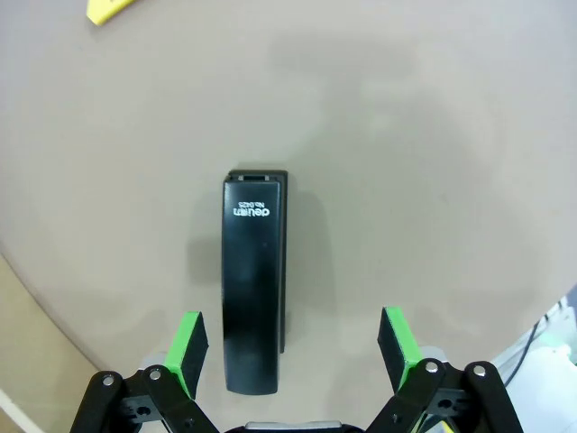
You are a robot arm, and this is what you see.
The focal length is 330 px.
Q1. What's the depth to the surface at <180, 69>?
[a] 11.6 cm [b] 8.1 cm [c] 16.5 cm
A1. [c] 16.5 cm

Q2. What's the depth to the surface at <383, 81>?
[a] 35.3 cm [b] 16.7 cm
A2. [b] 16.7 cm

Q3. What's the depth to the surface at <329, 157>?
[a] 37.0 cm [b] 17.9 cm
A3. [b] 17.9 cm

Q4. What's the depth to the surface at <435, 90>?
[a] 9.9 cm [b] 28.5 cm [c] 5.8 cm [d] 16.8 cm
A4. [d] 16.8 cm

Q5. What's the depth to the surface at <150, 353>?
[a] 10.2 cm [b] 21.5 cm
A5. [b] 21.5 cm

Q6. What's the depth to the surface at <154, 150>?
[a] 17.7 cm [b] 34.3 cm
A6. [a] 17.7 cm

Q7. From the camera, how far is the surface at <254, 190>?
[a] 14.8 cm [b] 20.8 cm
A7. [a] 14.8 cm

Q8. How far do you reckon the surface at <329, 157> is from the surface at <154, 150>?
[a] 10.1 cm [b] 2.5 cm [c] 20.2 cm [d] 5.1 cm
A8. [a] 10.1 cm

